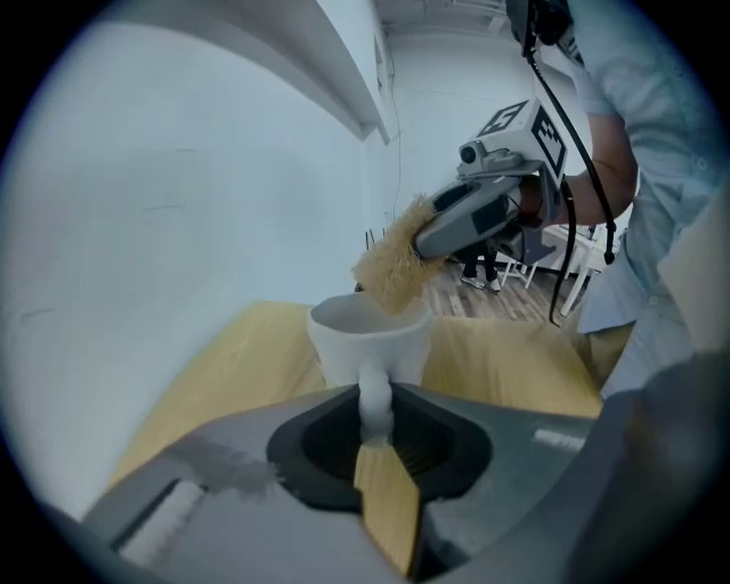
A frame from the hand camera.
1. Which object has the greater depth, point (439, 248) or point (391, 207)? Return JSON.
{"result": "point (391, 207)"}
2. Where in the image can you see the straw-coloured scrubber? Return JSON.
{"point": [392, 268]}
